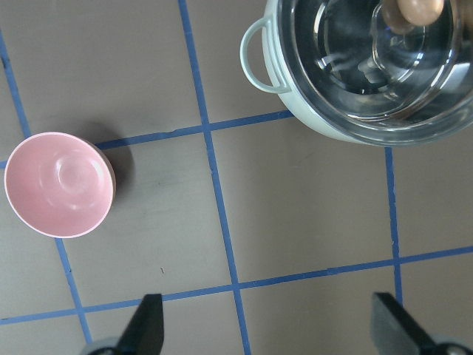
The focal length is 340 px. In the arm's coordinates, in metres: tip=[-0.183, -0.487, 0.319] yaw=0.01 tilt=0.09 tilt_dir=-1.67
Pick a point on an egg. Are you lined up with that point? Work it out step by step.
Egg: at (421, 12)
Going straight down, the gripper lands at: (249, 175)
Offset right in the image: about 0.185 m
Offset up in the image: about 0.191 m
Image right, in the arm's axes = (cos(yaw), sin(yaw)) = (cos(0.01), sin(0.01)) = (1.000, 0.010)
Image up, in the arm's axes = (-sin(yaw), cos(yaw)) = (-0.010, 1.000)
Move = offset right * image right + offset up * image up = 0.185 * (1.000, 0.010) + 0.191 * (-0.010, 1.000) = (0.183, 0.193) m
New position = tip + move = (-0.183, -0.487) + (0.183, 0.193) = (0.000, -0.294) m
Length of the move = sqrt(0.183^2 + 0.193^2) = 0.266 m
Lined up (within 0.02 m)? 0.266 >= 0.02, so no
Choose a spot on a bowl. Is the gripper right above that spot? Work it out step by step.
Bowl: at (60, 179)
Going straight down, the gripper lands at: (249, 175)
Offset right in the image: about -0.259 m
Offset up in the image: about -0.001 m
Image right, in the arm's axes = (cos(yaw), sin(yaw)) = (cos(0.01), sin(0.01)) = (1.000, 0.010)
Image up, in the arm's axes = (-sin(yaw), cos(yaw)) = (-0.010, 1.000)
Move = offset right * image right + offset up * image up = -0.259 * (1.000, 0.010) + (-0.001) * (-0.010, 1.000) = (-0.259, -0.004) m
New position = tip + move = (-0.183, -0.487) + (-0.259, -0.004) = (-0.442, -0.491) m
Length of the move = sqrt((-0.259)^2 + (-0.004)^2) = 0.259 m
Lined up (within 0.02 m)? 0.259 >= 0.02, so no
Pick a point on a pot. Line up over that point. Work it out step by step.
Pot: at (366, 75)
Going straight down, the gripper lands at: (249, 175)
Offset right in the image: about 0.137 m
Offset up in the image: about 0.127 m
Image right, in the arm's axes = (cos(yaw), sin(yaw)) = (cos(0.01), sin(0.01)) = (1.000, 0.010)
Image up, in the arm's axes = (-sin(yaw), cos(yaw)) = (-0.010, 1.000)
Move = offset right * image right + offset up * image up = 0.137 * (1.000, 0.010) + 0.127 * (-0.010, 1.000) = (0.136, 0.128) m
New position = tip + move = (-0.183, -0.487) + (0.136, 0.128) = (-0.047, -0.359) m
Length of the move = sqrt(0.136^2 + 0.128^2) = 0.187 m
Lined up before the move (within 0.02 m)? 0.187 >= 0.02, so no
